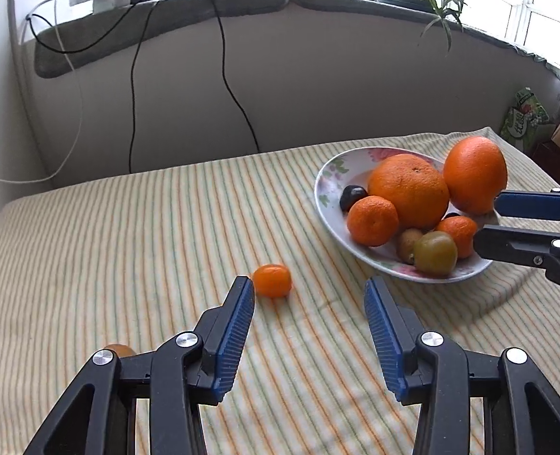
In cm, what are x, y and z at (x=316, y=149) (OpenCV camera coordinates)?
(4.4, -9.7, 35.5)

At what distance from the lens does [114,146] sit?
1.423 ft

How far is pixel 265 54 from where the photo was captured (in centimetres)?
41.4

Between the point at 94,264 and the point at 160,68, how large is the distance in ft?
1.026

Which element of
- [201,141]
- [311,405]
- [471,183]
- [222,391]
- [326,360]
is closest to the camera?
[222,391]

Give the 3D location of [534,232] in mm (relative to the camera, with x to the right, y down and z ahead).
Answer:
(125, 5, 106)

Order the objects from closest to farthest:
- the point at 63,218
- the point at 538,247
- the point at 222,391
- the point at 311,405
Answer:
the point at 222,391, the point at 538,247, the point at 311,405, the point at 63,218

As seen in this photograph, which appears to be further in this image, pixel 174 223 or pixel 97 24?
pixel 97 24

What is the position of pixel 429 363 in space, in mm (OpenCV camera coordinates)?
(41, 39, 68)

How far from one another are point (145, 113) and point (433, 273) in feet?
1.494

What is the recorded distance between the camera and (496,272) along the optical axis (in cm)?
21.4

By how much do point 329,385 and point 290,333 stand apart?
45mm

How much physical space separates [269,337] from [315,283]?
0.184 feet

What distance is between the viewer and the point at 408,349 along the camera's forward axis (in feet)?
0.238

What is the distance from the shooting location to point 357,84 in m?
0.494

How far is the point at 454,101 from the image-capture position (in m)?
0.579

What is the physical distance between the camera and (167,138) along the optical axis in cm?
46.1

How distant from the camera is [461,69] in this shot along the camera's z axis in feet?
1.694

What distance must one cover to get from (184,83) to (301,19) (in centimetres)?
21.4

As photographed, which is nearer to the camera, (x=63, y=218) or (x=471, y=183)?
(x=471, y=183)

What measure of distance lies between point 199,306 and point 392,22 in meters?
0.548

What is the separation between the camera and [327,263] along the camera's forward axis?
0.232 meters

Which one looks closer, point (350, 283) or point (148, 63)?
point (350, 283)
